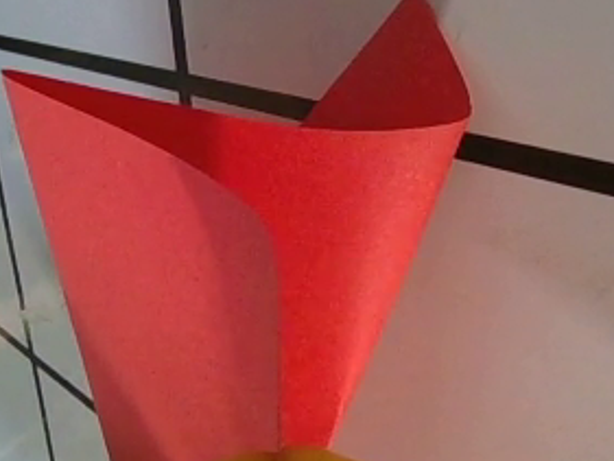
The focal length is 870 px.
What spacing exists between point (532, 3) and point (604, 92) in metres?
0.013

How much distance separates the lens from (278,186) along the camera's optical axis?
110 millimetres

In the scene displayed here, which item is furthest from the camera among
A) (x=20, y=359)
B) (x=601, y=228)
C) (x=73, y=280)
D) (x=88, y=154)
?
(x=20, y=359)

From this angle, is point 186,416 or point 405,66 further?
point 186,416

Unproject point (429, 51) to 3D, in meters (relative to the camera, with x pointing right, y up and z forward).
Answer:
(0.016, 0.023, 0.112)

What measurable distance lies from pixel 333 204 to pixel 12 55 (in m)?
0.133

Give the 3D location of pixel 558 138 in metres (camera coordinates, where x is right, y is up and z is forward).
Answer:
(0.030, 0.011, 0.103)

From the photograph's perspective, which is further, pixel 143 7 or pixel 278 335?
pixel 143 7

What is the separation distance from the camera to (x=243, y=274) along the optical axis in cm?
11.7

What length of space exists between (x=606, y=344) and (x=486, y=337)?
0.018m

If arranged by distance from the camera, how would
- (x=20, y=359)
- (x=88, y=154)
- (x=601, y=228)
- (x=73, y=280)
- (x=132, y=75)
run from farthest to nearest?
1. (x=20, y=359)
2. (x=132, y=75)
3. (x=73, y=280)
4. (x=88, y=154)
5. (x=601, y=228)

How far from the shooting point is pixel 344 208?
110mm

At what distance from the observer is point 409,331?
0.133 m

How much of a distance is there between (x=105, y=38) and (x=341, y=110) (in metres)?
0.072

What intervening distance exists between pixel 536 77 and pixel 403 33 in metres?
0.020

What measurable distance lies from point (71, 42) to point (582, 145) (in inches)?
4.81

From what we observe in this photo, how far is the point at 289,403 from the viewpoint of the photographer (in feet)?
0.400

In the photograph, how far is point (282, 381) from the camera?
12.0 centimetres

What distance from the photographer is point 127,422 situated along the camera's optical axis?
160 mm

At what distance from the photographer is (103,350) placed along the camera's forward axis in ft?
0.500

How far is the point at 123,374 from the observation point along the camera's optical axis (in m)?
0.152

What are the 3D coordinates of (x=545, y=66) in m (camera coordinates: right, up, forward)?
(0.028, 0.019, 0.101)

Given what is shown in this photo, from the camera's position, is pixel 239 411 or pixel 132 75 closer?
pixel 239 411
